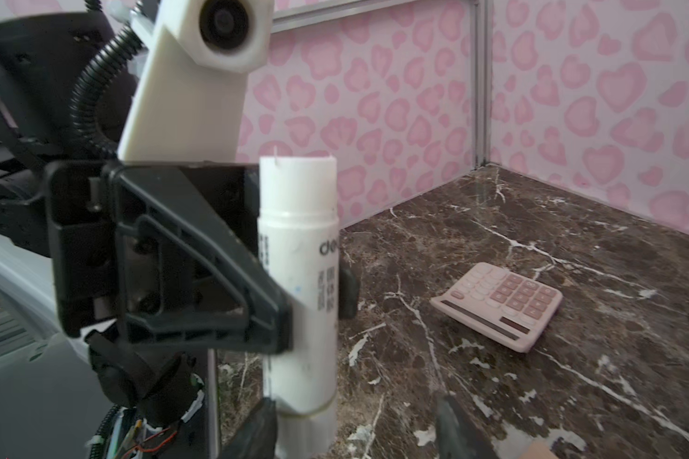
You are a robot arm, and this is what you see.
[INFO] the pink calculator depth along approach from the fingertips (inches): 10.0
[INFO] end effector approach distance the tube near (x=298, y=226) (inches): 0.6
[INFO] the tube near (x=298, y=226) horizontal side vs hand: left
[INFO] the pink calculator lateral side relative to the gripper: right
